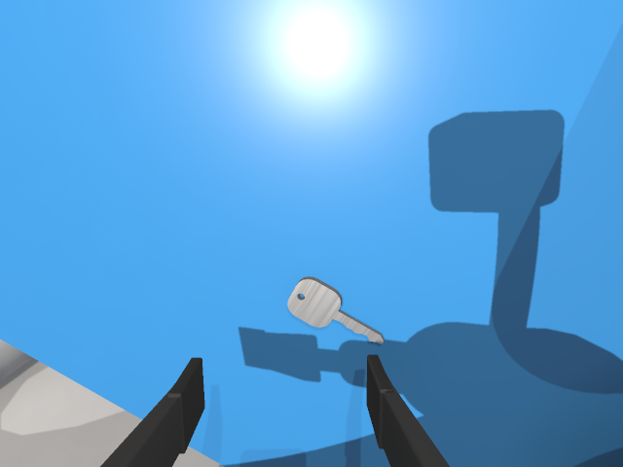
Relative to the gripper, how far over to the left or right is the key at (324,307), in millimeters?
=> 20 millimeters to the right to line up with the key at (324,307).
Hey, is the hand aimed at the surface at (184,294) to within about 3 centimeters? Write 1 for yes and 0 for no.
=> 0
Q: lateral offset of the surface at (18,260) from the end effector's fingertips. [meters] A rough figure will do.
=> 0.17 meters to the left.
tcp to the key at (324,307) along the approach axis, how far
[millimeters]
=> The key at (324,307): 17 millimeters.
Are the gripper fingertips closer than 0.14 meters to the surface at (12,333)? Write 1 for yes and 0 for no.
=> 0
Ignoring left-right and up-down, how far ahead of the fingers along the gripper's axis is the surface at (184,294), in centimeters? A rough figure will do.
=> 4 centimeters along the approach axis.
